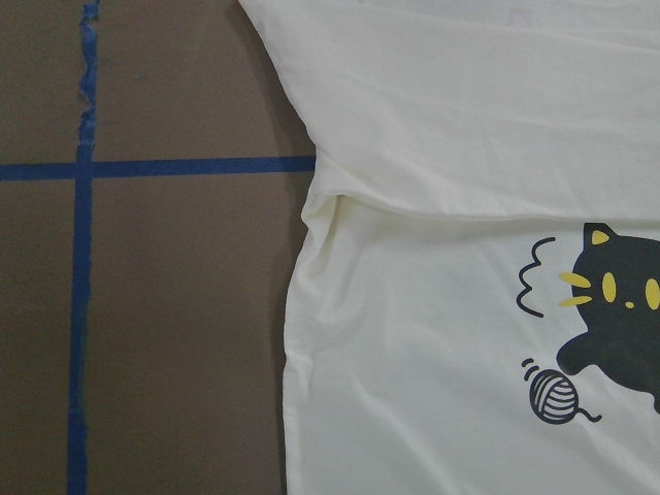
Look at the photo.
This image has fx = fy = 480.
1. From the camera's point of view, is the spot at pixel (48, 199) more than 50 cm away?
nope
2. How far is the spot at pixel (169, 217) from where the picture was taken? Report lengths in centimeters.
27.9 cm
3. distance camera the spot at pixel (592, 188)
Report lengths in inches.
12.2 in
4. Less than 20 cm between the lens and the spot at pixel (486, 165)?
nope
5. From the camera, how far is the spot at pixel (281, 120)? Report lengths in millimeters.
300 mm
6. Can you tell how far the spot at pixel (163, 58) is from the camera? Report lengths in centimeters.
29.9 cm
